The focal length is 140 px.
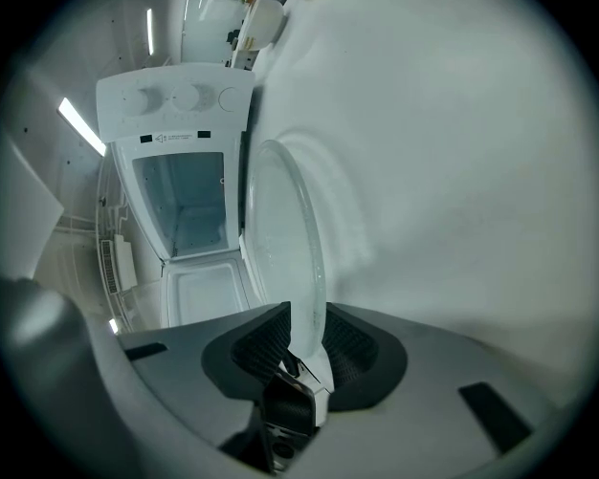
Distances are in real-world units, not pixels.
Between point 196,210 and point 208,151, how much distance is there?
1.196 feet

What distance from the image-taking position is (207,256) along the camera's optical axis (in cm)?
37.6

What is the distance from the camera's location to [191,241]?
39.0 cm

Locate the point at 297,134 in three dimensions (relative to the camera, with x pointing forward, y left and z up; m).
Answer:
(0.113, 0.003, 0.095)

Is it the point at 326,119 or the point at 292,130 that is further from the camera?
the point at 292,130

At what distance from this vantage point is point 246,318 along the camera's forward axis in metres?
0.078

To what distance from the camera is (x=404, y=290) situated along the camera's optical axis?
0.061 meters

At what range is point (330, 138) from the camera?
0.084 m

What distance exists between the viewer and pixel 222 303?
1.037ft

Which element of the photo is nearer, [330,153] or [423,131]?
[423,131]

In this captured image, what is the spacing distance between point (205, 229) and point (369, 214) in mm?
516

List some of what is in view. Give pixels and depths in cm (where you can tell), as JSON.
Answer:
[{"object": "microwave", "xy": [182, 166], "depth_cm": 37.8}, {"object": "turntable plate", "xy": [283, 244]}]

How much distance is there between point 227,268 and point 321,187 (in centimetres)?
37.4

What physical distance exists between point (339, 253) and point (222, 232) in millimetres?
450

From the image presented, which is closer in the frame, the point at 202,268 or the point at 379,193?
the point at 379,193

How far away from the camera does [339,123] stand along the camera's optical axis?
7.5cm

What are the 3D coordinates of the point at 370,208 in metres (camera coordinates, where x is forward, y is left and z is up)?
(0.072, -0.038, 0.016)

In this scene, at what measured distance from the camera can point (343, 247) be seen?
0.095 metres
